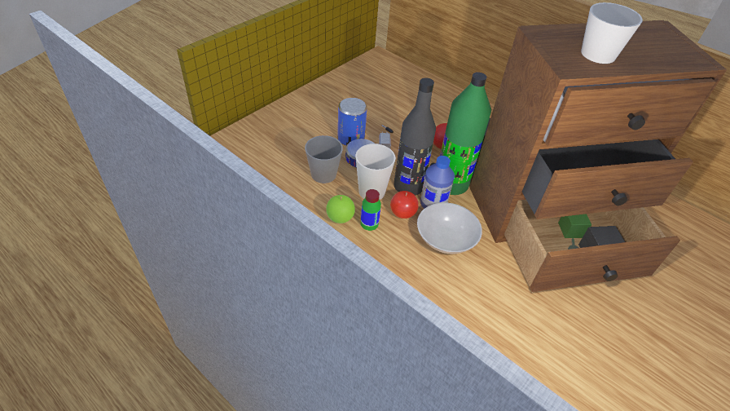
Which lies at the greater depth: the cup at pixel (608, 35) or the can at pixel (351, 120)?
can
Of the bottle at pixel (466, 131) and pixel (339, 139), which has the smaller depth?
bottle at pixel (466, 131)
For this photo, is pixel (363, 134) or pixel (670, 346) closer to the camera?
pixel (670, 346)
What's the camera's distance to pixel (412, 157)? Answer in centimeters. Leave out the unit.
114.8
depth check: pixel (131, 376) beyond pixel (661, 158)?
yes
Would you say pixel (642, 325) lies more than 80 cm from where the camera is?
yes
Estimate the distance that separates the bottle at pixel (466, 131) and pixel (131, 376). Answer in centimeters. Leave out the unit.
136.1
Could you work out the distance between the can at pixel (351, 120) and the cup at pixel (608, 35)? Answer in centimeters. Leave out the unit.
62.7
